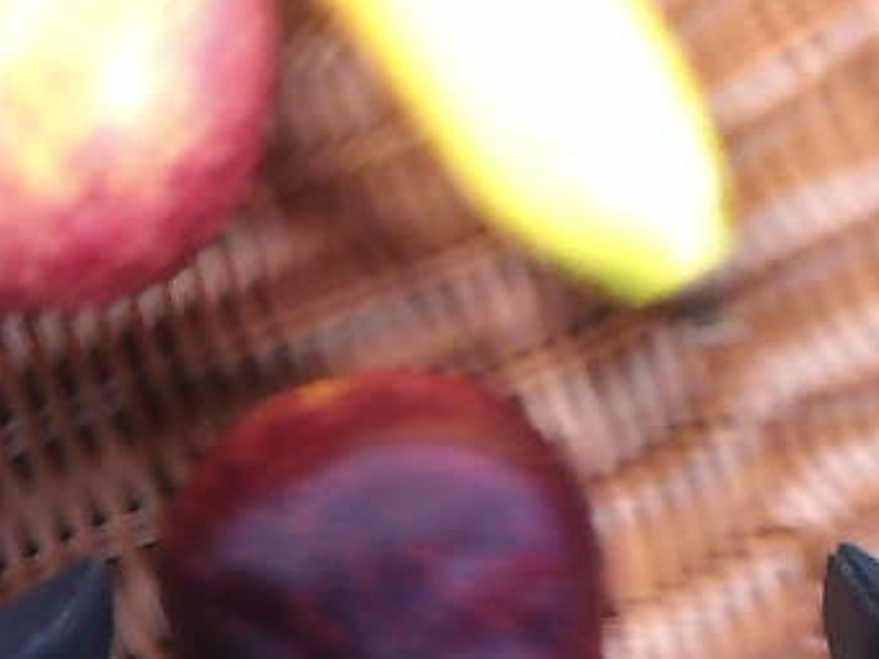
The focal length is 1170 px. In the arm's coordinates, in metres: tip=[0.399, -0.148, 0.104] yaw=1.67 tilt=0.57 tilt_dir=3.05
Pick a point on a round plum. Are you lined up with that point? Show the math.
Round plum: at (382, 618)
Going straight down, the gripper lands at: (477, 584)
Error right in the picture: about -0.009 m
Error up in the picture: about -0.003 m
Picture right, in the arm's axes = (cos(yaw), sin(yaw)) = (cos(1.67), sin(1.67)) = (-0.099, 0.995)
Picture up, in the arm's axes = (-sin(yaw), cos(yaw)) = (-0.995, -0.099)
Move = error right * picture right + error up * picture up = -0.009 * (-0.099, 0.995) + (-0.003) * (-0.995, -0.099) = (0.004, -0.009) m
New position = tip + move = (0.399, -0.148) + (0.004, -0.009) = (0.403, -0.157) m
Distance to move = sqrt(0.004^2 + (-0.009)^2) = 0.010 m
Lined up (within 0.02 m)? 0.010 < 0.02, so yes
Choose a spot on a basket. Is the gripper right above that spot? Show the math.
Basket: at (869, 330)
Going straight down, the gripper lands at: (477, 584)
Error right in the picture: about 0.062 m
Error up in the picture: about 0.034 m
Picture right, in the arm's axes = (cos(yaw), sin(yaw)) = (cos(1.67), sin(1.67)) = (-0.099, 0.995)
Picture up, in the arm's axes = (-sin(yaw), cos(yaw)) = (-0.995, -0.099)
Move = error right * picture right + error up * picture up = 0.062 * (-0.099, 0.995) + 0.034 * (-0.995, -0.099) = (-0.040, 0.058) m
New position = tip + move = (0.399, -0.148) + (-0.040, 0.058) = (0.359, -0.090) m
Distance to move = sqrt((-0.040)^2 + 0.058^2) = 0.070 m
Lined up (within 0.02 m)? 0.070 >= 0.02, so no
